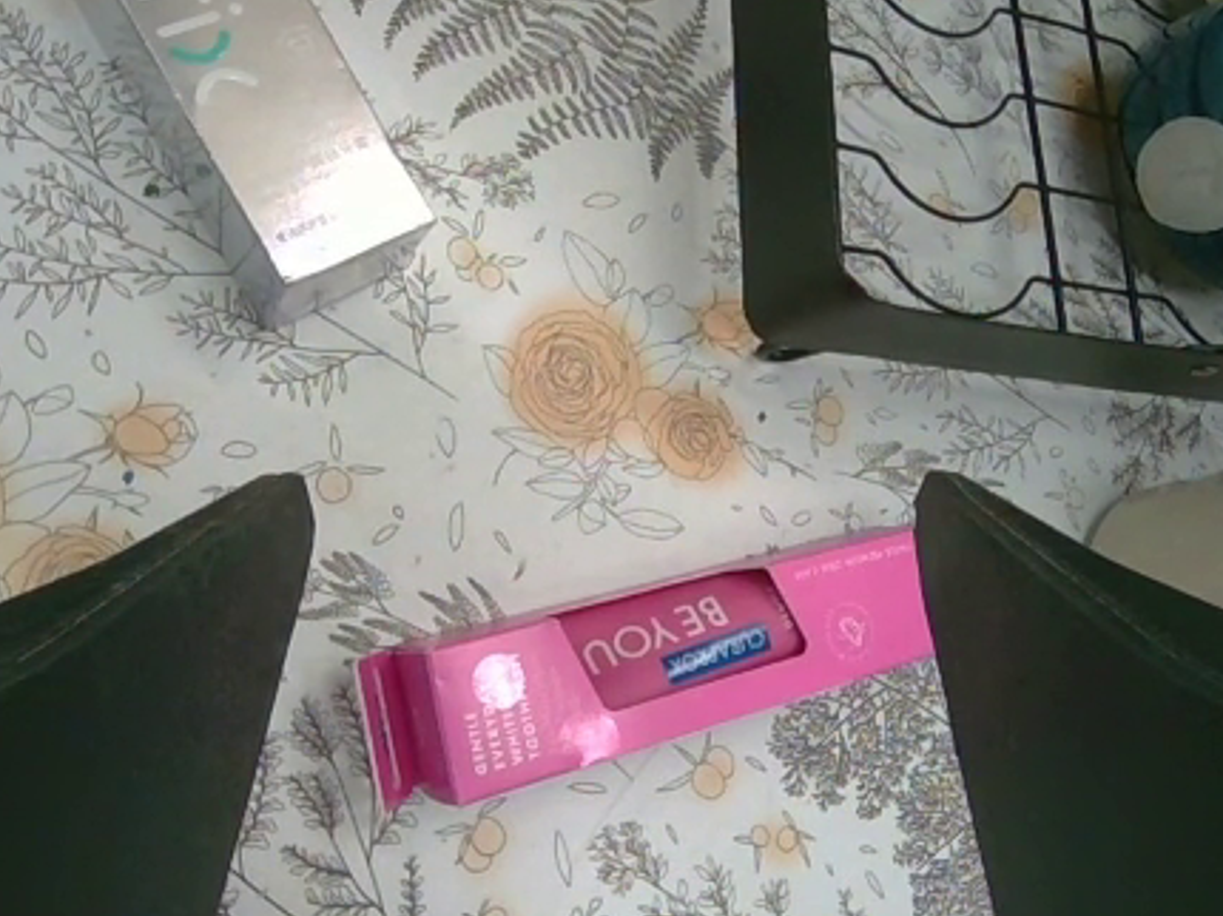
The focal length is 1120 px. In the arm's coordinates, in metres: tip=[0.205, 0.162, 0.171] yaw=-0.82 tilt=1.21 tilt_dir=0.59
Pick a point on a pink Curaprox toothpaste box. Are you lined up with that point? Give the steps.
Pink Curaprox toothpaste box: at (487, 712)
Where the gripper would land if lowered vertically: (372, 600)
Error right in the picture ≈ 0.022 m
Error up in the picture ≈ -0.028 m
Picture right, in the arm's axes = (cos(yaw), sin(yaw)) = (cos(-0.82), sin(-0.82)) = (0.682, -0.731)
Picture up, in the arm's axes = (-sin(yaw), cos(yaw)) = (0.731, 0.682)
Move = error right · picture right + error up · picture up = 0.022 · (0.682, -0.731) + (-0.028) · (0.731, 0.682) = (-0.005, -0.035) m
Target = tip + move = (0.205, 0.162) + (-0.005, -0.035) = (0.200, 0.127) m
Length of the move = √((-0.005)² + (-0.035)²) = 0.035 m
Lined up (within 0.02 m)? 0.035 ≥ 0.02, so no
